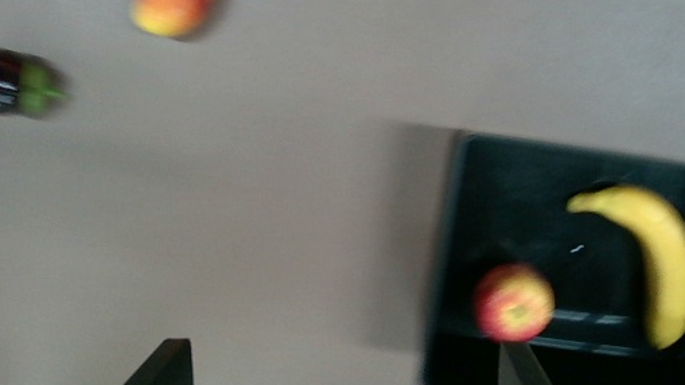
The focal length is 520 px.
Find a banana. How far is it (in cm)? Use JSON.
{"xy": [641, 212], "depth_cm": 50.1}
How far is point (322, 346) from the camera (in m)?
0.577
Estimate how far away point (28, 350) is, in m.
0.577
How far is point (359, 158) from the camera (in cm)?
53.1
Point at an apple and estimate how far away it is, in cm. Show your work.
Location: (513, 296)
Edges: (474, 302), (553, 302)
Apparent size = 553 - 474 = 79 px
Actual size ≈ 7.5 cm
Depth = focal length × actual size / apparent size = 520 × 7.5 / 79 = 49.4 cm
